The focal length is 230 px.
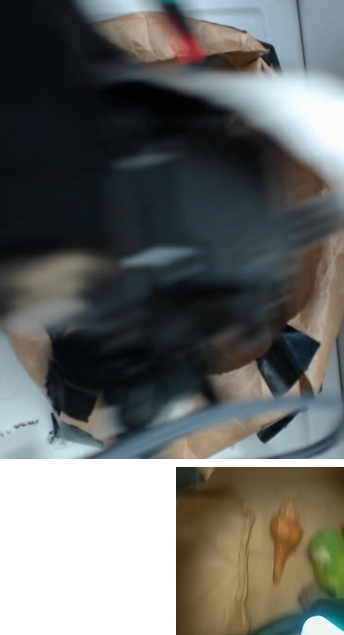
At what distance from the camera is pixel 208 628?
0.710 feet

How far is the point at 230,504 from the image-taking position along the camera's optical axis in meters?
0.226

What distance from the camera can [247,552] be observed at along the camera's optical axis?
8.98 inches

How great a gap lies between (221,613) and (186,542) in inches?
2.98

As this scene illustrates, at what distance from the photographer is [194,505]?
219mm

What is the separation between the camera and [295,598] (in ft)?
0.761

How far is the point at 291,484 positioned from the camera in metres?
0.235

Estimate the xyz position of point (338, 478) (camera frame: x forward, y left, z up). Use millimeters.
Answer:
(241, -78, 71)

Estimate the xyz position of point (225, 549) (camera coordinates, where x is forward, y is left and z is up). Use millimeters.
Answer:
(224, 33, 1)

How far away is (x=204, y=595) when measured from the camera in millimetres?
218

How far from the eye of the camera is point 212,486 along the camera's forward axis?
0.724 ft

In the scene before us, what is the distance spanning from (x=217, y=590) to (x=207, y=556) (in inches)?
1.35

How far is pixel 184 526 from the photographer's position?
8.54 inches

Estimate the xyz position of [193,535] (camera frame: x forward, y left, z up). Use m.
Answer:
(0.219, 0.064, 0.015)
